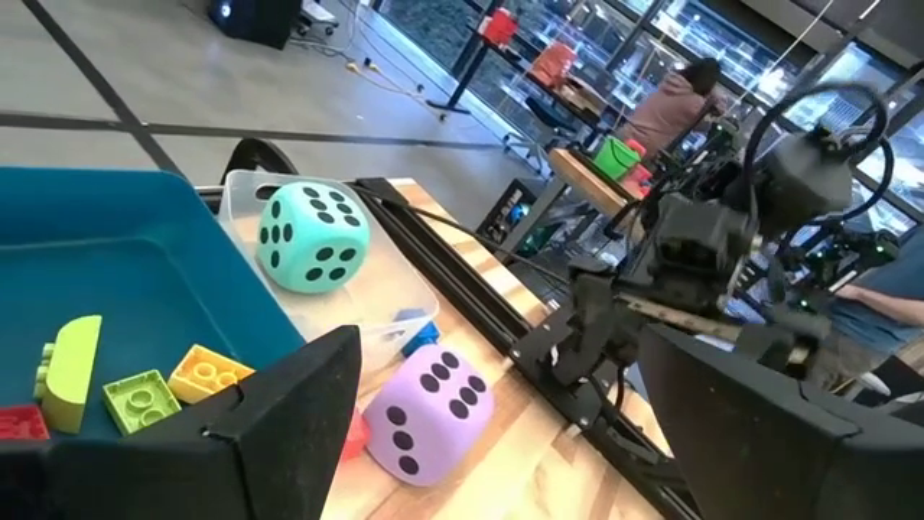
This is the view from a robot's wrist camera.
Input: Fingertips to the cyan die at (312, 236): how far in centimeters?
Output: ~34 centimeters
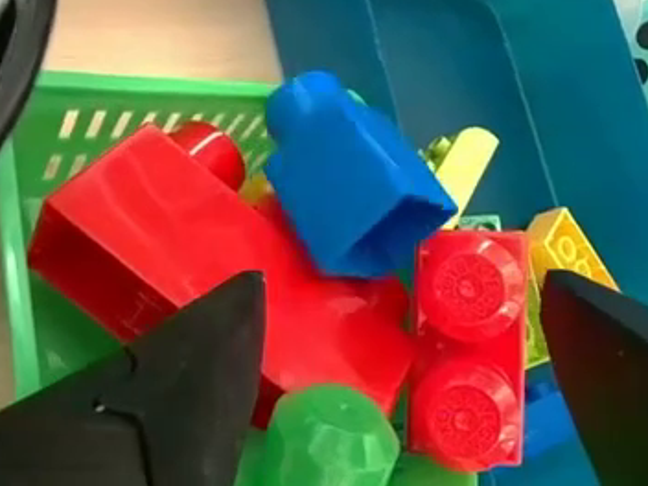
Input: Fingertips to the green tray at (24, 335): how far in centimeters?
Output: ~9 centimeters
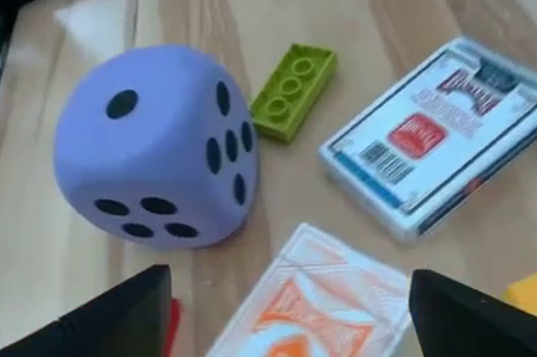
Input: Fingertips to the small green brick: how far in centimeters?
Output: ~19 centimeters
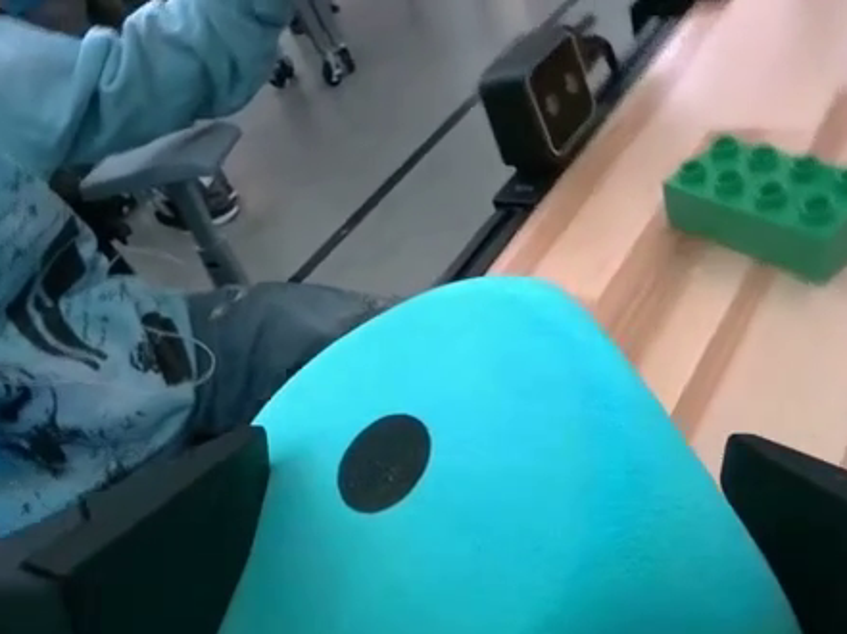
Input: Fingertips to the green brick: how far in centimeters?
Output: ~15 centimeters
